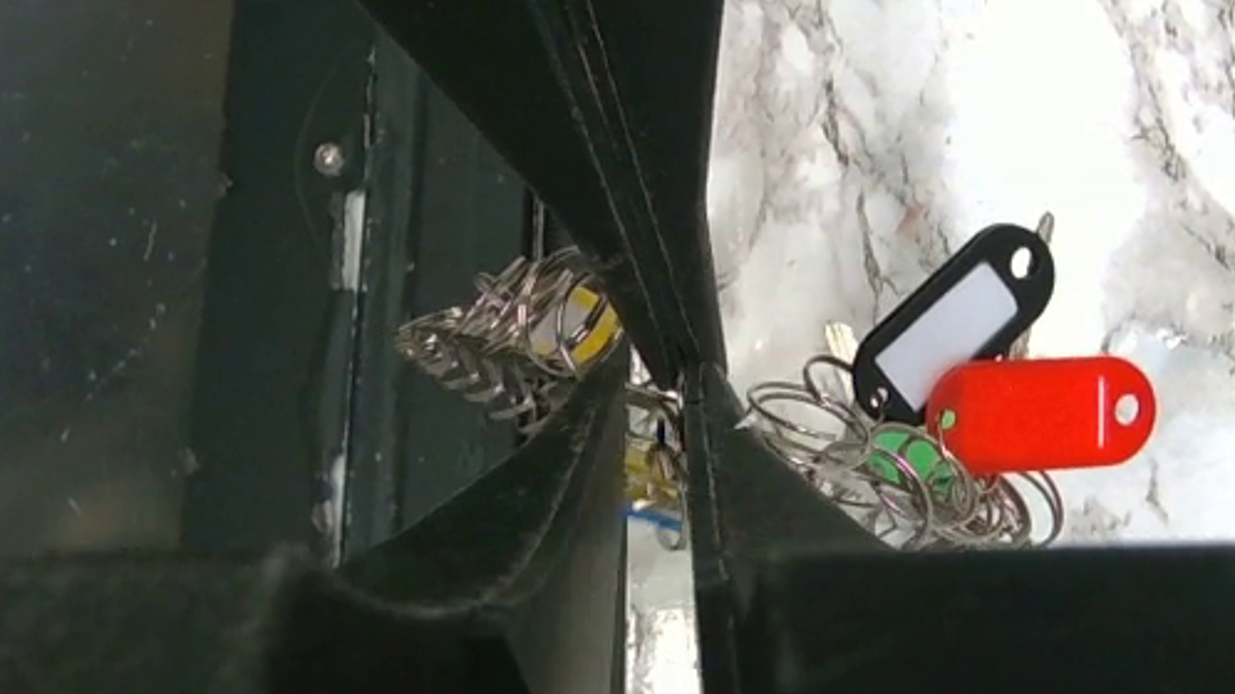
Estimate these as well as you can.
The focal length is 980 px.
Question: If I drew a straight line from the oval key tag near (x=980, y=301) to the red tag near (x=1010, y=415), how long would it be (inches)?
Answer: roughly 0.9 inches

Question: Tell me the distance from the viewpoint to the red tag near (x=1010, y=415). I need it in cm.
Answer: Approximately 18.6 centimetres.

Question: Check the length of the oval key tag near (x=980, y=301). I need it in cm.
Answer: It comes to about 4.8 centimetres.

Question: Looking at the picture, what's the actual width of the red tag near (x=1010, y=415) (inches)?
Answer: It's about 0.8 inches across.

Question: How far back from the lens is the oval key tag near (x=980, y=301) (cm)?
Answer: I'd say 19.0 centimetres.

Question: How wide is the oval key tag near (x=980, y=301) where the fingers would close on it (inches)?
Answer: About 0.7 inches.

